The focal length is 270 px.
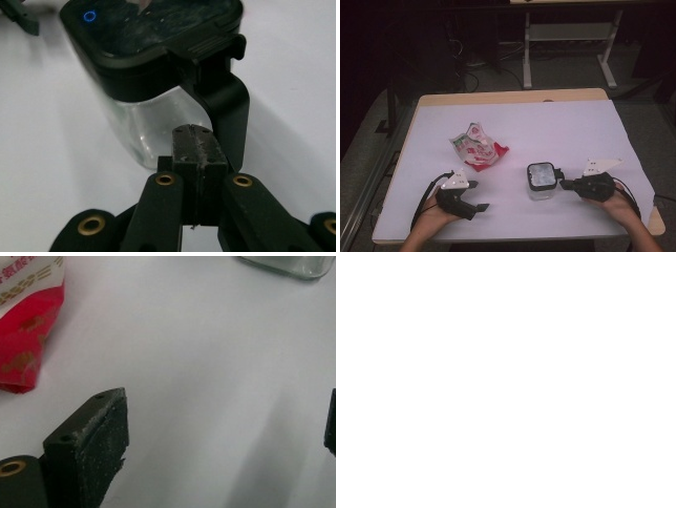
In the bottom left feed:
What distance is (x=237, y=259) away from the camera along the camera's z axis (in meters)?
0.199

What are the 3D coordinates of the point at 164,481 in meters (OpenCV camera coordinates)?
(-0.001, 0.043, 0.115)

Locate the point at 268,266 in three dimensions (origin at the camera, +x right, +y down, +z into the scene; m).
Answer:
(0.075, -0.087, 0.194)

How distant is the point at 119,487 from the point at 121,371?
58 mm

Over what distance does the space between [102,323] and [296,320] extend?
120 millimetres

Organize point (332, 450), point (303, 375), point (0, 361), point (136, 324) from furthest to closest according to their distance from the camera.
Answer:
point (136, 324)
point (303, 375)
point (0, 361)
point (332, 450)

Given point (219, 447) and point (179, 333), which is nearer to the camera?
point (219, 447)

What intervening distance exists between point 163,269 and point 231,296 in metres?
0.052

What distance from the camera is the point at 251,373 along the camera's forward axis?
5.63 inches

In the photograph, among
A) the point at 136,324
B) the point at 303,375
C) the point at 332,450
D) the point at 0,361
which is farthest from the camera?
the point at 136,324

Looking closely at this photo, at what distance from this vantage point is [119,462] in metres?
0.089

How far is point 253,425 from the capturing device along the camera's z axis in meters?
0.127

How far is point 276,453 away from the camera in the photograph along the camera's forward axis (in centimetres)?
11.9

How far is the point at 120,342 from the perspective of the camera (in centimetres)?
15.6

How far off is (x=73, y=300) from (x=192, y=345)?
0.265ft

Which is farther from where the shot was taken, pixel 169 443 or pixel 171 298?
pixel 171 298

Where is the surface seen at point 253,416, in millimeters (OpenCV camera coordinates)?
(43, 18, 129)

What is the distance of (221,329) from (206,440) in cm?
7.1

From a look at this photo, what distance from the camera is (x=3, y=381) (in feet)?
0.405

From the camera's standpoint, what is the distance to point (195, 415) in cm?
13.1

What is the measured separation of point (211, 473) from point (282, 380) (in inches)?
2.55

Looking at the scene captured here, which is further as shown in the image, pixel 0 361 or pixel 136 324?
pixel 136 324

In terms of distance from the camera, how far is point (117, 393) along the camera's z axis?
92 mm
